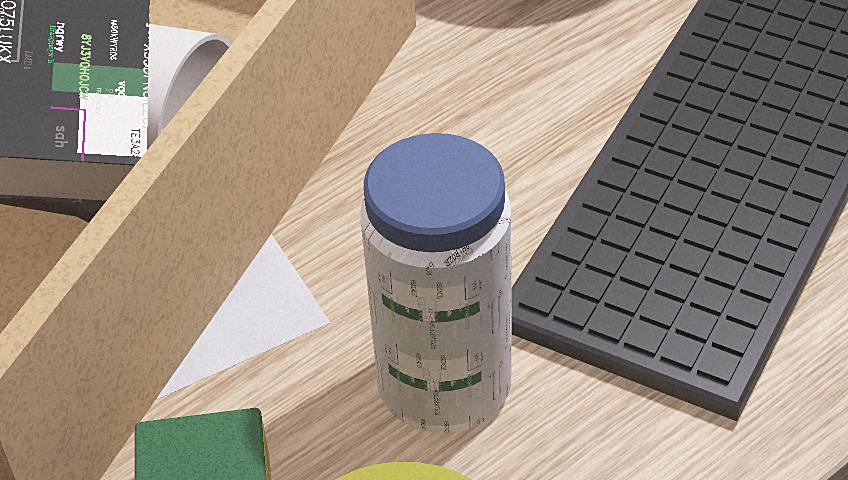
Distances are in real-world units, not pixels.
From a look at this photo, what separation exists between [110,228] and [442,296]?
150mm

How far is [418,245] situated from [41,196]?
8.46 inches

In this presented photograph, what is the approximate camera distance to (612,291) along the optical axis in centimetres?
82.4

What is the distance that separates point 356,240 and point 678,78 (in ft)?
0.69

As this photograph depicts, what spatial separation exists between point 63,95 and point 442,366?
229 millimetres

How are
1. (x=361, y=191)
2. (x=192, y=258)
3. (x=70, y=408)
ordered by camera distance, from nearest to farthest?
1. (x=70, y=408)
2. (x=192, y=258)
3. (x=361, y=191)

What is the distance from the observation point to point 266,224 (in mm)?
873

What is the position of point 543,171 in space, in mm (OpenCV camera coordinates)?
(66, -38, 906)

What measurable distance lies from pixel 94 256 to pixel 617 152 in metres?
0.31

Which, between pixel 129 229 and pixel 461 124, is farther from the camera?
pixel 461 124

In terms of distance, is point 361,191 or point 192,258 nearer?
point 192,258

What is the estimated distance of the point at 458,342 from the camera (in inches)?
28.91

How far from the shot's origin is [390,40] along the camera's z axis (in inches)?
37.79

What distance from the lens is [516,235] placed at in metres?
0.88

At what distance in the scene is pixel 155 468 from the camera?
738 millimetres

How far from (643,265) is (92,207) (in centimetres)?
28.4

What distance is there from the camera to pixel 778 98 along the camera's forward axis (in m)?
0.91

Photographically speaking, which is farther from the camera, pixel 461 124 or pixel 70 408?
pixel 461 124

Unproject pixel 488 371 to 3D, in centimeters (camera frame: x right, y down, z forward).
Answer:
(3.0, 6.1, 76.1)

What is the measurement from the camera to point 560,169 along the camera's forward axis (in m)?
0.91

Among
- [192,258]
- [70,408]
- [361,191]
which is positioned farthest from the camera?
[361,191]

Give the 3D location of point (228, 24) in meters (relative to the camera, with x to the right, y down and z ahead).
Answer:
(-0.118, -0.130, 0.995)

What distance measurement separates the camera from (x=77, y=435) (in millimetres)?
747
